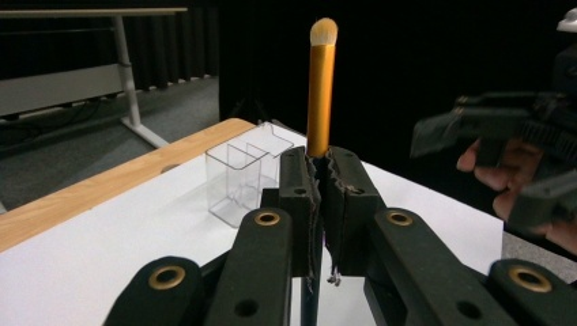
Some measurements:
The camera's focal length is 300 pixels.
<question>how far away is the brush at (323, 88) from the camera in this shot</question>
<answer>8.3cm</answer>
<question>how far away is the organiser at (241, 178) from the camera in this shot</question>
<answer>37.1cm</answer>
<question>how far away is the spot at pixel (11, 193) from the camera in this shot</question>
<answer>127.6cm</answer>
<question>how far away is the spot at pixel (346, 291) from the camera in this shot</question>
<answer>35.1cm</answer>
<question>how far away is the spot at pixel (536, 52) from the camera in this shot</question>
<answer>87.7cm</answer>
